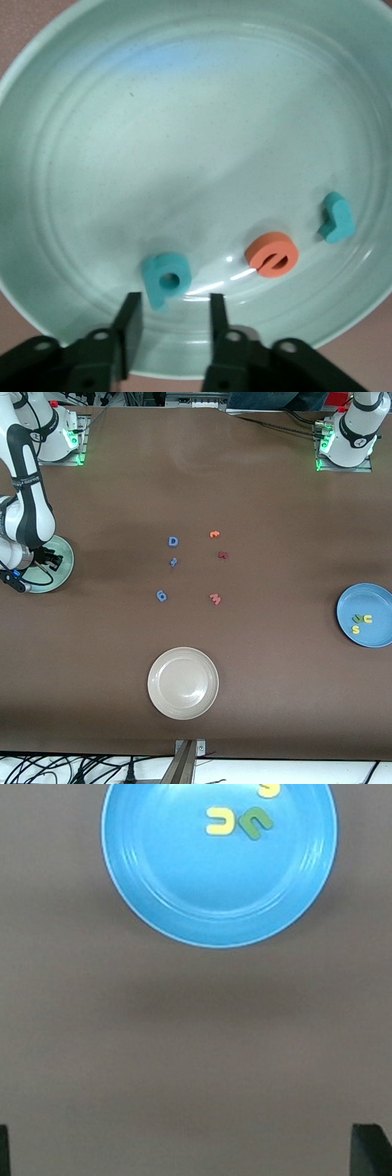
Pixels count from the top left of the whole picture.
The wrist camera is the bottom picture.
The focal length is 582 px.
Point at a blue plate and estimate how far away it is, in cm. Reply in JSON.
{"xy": [184, 881], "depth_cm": 51.2}
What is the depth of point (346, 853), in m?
0.513
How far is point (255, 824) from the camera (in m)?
0.501
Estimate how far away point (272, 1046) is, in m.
0.553
